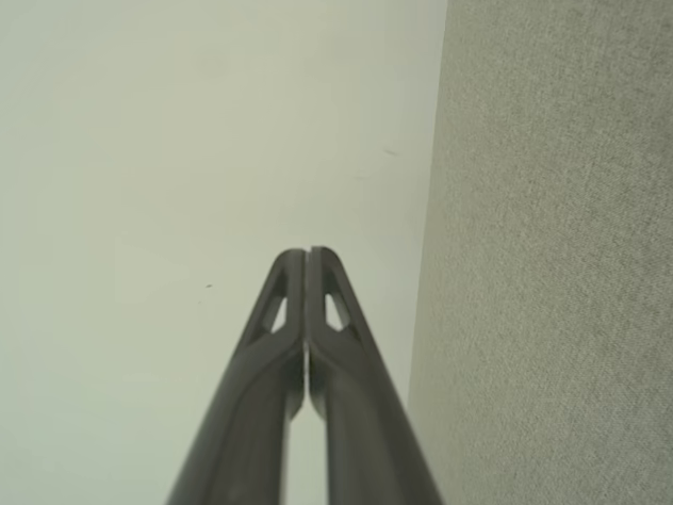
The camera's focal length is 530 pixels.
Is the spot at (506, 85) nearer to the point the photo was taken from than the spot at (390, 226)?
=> Yes
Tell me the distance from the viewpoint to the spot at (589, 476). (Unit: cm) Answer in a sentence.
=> The camera is 24.5 cm from the spot at (589, 476).
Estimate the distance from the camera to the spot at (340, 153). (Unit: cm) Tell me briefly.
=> Roughly 63.2 cm from the viewpoint.
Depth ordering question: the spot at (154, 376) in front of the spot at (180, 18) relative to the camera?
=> No
